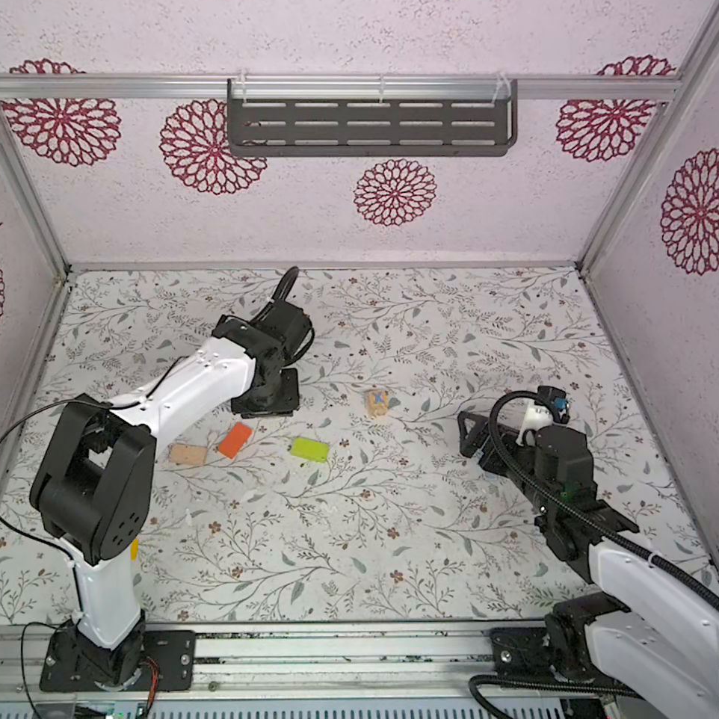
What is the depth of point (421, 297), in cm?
118.7
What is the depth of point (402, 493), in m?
0.91
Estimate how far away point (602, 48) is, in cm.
91.7
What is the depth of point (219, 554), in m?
0.84
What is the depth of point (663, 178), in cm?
104.1
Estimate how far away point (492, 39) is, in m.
0.91
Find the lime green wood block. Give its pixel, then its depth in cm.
(308, 448), 96.1 cm
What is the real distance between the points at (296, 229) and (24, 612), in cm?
84.4
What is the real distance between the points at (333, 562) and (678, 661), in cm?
43.7
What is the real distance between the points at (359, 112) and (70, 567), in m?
0.82
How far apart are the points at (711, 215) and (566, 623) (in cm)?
69.8
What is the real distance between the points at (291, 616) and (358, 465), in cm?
25.7
